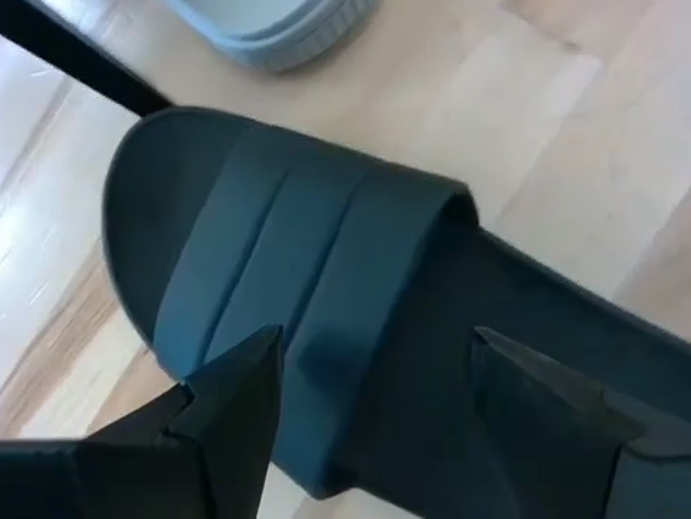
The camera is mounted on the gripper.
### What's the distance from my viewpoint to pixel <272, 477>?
The image puts pixel <272, 477> at a depth of 0.170 metres.

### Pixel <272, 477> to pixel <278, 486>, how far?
A string stretched from pixel <272, 477> to pixel <278, 486> would measure 0.004 metres.

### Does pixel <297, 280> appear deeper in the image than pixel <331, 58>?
no

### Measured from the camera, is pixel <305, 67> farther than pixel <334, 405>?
yes

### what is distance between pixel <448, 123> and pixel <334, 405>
Pixel <448, 123> and pixel <334, 405> are 0.110 metres apart.

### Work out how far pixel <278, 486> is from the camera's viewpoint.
The distance between the lens and pixel <278, 486> is 0.170 metres.

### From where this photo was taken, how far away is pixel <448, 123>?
Seen from the camera, pixel <448, 123> lies at a depth of 0.173 metres.

